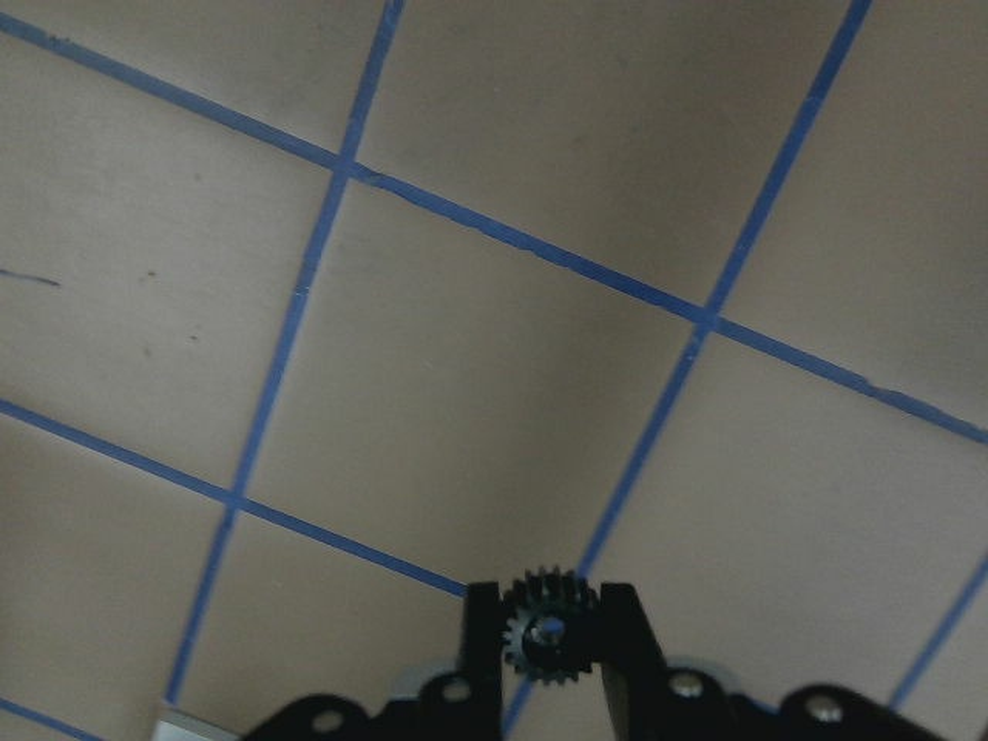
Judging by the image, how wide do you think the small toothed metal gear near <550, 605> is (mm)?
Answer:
Approximately 16 mm.
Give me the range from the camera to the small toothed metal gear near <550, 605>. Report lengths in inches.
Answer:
That's 5.7 in.
